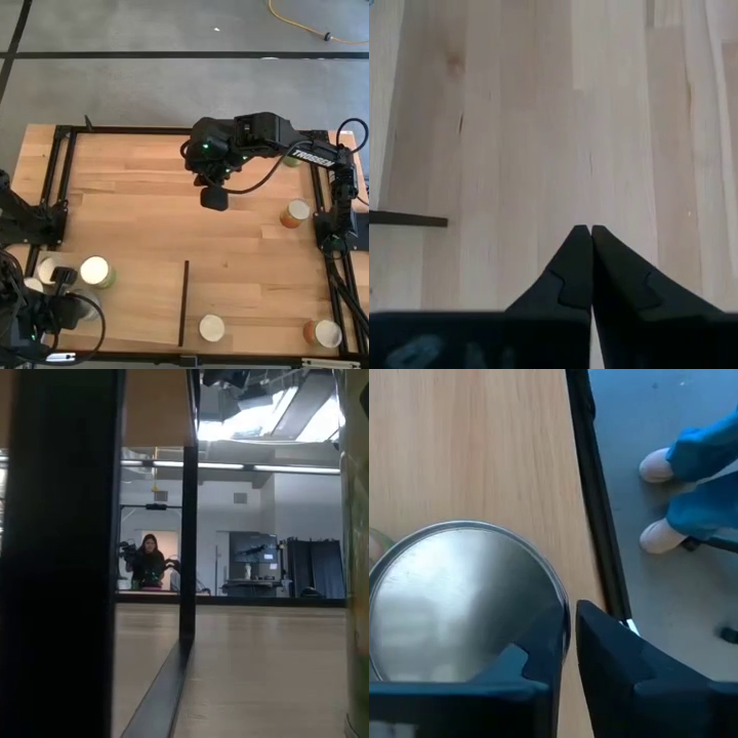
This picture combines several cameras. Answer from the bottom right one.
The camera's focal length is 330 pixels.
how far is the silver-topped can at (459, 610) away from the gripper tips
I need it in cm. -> 3.4 cm
